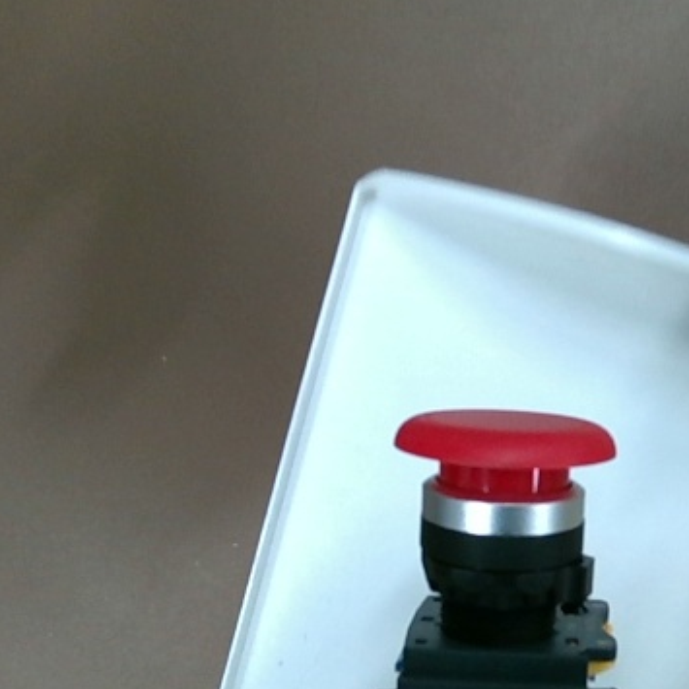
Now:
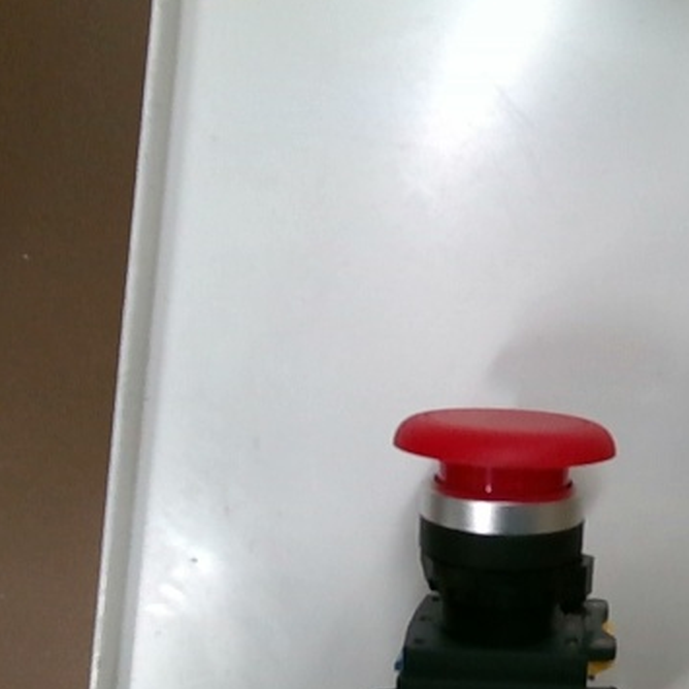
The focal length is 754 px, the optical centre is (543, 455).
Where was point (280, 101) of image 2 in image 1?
[373, 408]
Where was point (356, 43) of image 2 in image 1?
[424, 380]
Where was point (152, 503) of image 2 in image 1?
[258, 628]
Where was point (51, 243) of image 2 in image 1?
[182, 353]
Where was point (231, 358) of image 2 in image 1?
[320, 550]
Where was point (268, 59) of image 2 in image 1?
[370, 383]
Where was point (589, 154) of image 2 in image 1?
hidden
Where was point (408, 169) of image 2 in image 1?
hidden
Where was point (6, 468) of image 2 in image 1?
[123, 509]
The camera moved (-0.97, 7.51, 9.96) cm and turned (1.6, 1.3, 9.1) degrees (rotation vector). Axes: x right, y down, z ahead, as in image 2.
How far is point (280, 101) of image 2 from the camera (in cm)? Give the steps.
Match in image 1: (373, 408)
Lens distortion: small
With the camera's turn undone = (373, 408) rotated by (-1.6, -1.3, -9.1) degrees = (351, 458)
Parallax in y = 458 - 101 = 357 px
Pixels from centre = 458 - 455 = 3 px
Depth = (focal length * move down - pixels from centre * move ahead) / parallax = (754 * 7.51 - 3 * 9.96) / 357 = (5662.54 - 29.88) / 357 = 5632.66 / 357 = 15.8 cm
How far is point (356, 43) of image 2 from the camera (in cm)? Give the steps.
Match in image 1: (424, 380)
Lens distortion: small
With the camera's turn undone = (424, 380) rotated by (-1.6, -1.3, -9.1) degrees = (398, 422)
Parallax in y = 422 - 43 = 379 px
Pixels from centre = 422 - 455 = -33 px
Depth = (focal length * move down - pixels from centre * move ahead) / parallax = (754 * 7.51 - (-33) * 9.96) / 379 = (5662.54 - (-328.68)) / 379 = 5991.22 / 379 = 15.8 cm
